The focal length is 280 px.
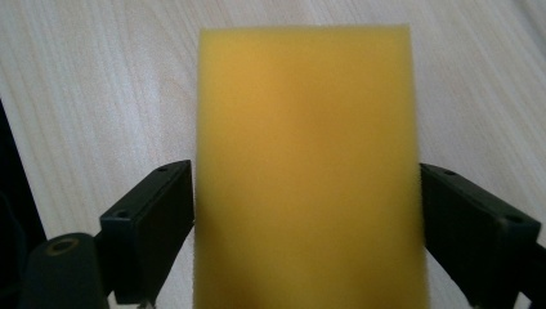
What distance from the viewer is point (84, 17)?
0.413ft

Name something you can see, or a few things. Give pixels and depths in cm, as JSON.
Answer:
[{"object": "sponge", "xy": [308, 168], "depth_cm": 8.6}]

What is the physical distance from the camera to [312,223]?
0.084 metres

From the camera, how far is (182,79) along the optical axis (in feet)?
0.399

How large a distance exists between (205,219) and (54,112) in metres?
0.091

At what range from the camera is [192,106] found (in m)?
0.120

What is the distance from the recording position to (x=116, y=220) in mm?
59

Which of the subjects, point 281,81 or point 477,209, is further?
point 281,81

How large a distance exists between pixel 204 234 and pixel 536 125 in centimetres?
13.9

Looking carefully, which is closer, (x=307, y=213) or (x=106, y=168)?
(x=307, y=213)

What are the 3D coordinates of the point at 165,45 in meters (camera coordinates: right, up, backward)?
(-0.047, 0.048, -0.123)

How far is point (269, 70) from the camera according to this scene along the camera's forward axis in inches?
3.50

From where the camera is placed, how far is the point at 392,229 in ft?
0.275

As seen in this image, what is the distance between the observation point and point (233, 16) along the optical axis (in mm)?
124

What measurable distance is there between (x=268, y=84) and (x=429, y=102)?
0.074 m

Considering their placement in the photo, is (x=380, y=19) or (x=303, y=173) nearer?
(x=303, y=173)

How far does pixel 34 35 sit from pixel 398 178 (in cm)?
16.4

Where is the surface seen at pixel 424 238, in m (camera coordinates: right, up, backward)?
(0.046, -0.026, -0.084)
